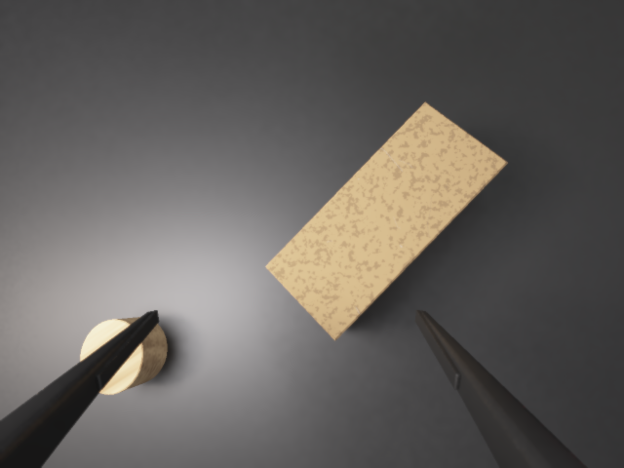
Distance of the box at (383, 218) from camera < 100mm?
nope
Distance of the cylinder at (140, 361) from camera < 400mm?
yep
Distance of the spot at (45, 283) from camera < 130mm?
nope
Distance of the spot at (231, 218) from camera < 120mm?
nope
Distance of the spot at (142, 205) from camera < 510mm?
yep
Distance of the spot at (587, 199) from camera < 300mm?
yep
Camera distance of the spot at (118, 92), in millimetres? Just the number.
264
